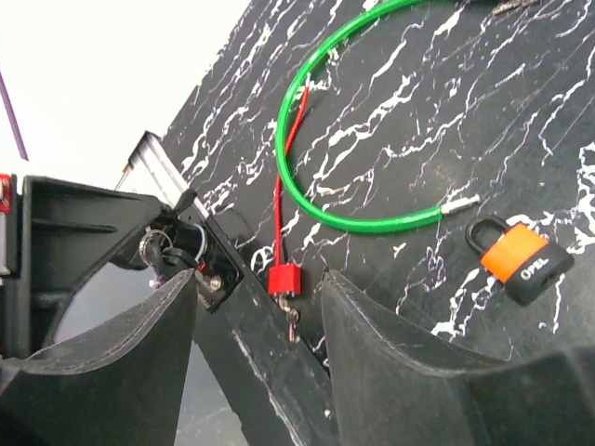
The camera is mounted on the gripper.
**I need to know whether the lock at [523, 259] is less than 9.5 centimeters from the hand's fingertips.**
No.

